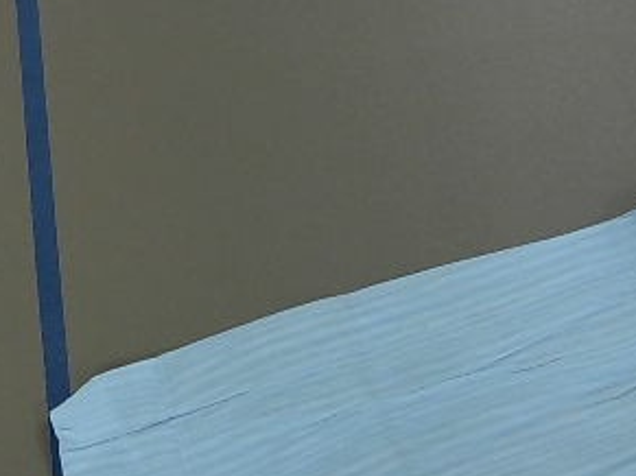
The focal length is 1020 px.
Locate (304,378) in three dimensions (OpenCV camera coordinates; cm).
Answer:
(-0.6, 5.9, 42.7)

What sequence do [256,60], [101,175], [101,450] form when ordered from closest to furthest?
[101,450] < [101,175] < [256,60]

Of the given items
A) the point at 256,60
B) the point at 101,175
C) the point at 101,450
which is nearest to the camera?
the point at 101,450

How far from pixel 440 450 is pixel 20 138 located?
0.224m

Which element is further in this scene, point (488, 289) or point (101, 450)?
point (488, 289)

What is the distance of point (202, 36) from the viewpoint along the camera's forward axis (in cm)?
46.9

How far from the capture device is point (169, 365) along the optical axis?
0.417 meters

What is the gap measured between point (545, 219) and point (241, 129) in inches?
5.63

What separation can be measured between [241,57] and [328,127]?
0.052m

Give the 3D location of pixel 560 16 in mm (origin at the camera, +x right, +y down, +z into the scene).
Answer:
(116, -107, 511)

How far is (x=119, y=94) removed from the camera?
0.452 meters

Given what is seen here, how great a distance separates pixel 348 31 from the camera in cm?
48.5

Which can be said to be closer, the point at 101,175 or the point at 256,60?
the point at 101,175

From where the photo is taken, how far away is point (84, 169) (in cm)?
43.8

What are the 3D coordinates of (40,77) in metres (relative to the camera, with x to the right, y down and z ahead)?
(-0.124, -0.072, 0.447)

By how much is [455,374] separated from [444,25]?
169mm

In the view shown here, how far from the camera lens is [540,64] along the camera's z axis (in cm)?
50.0

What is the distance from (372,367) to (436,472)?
0.164 ft

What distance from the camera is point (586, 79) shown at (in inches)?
19.78

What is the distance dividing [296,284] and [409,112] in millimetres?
100

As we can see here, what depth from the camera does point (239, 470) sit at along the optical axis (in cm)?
40.9

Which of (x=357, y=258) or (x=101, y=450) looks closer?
(x=101, y=450)

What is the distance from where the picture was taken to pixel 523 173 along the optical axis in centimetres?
48.0
